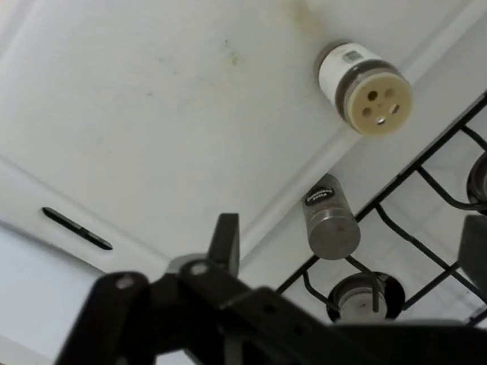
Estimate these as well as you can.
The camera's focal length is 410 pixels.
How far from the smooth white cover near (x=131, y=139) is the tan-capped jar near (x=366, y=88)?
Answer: Somewhere around 212 mm.
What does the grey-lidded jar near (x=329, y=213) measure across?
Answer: 40 mm
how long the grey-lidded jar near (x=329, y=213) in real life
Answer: My estimate is 73 mm.
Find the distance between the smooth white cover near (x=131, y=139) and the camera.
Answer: It's 357 mm away.
